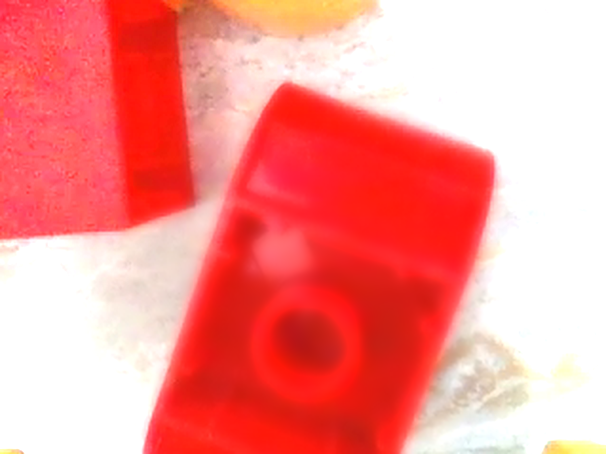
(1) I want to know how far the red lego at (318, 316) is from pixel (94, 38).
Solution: approx. 0.048m
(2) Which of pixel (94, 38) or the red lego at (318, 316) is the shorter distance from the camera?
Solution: pixel (94, 38)
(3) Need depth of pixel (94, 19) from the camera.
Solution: approx. 0.084m
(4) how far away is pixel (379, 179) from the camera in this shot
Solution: approx. 0.093m
